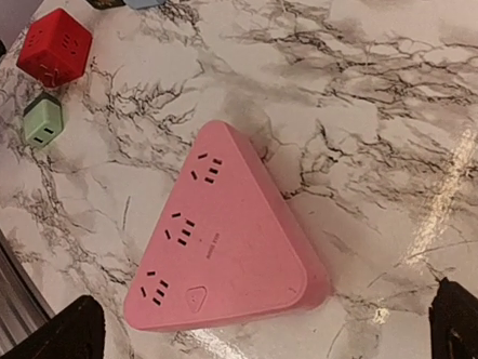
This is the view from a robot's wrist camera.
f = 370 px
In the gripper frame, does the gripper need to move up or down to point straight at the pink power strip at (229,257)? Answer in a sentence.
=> The gripper should go down.
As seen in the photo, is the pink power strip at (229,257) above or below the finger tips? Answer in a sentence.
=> The pink power strip at (229,257) appears above the finger tips in the photo.
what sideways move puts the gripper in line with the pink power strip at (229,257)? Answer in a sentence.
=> My estimate is 16 mm left.
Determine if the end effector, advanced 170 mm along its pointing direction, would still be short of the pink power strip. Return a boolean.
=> false
